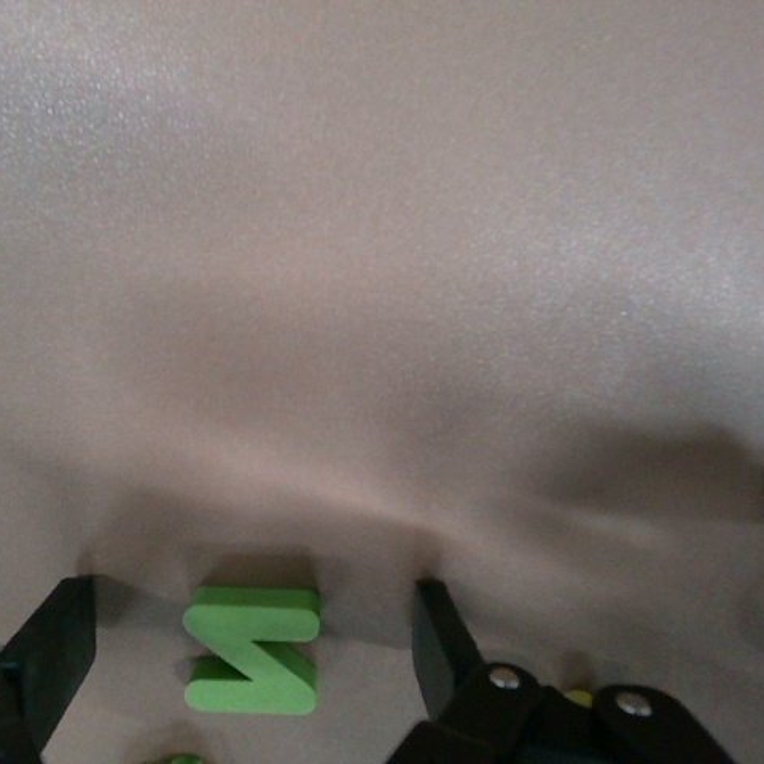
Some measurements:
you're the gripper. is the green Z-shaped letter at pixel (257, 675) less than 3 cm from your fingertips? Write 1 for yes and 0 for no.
1
